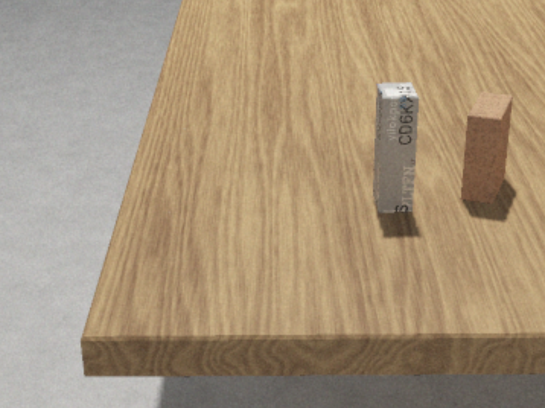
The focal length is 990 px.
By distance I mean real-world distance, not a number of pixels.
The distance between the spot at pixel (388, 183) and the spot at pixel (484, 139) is 7.6 centimeters.
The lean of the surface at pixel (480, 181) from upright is 0 deg.
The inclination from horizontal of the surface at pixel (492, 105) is 0 deg.
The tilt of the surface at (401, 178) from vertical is 0 deg.
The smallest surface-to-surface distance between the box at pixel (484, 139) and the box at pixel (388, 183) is 3.9 centimeters.
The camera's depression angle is 27 deg.
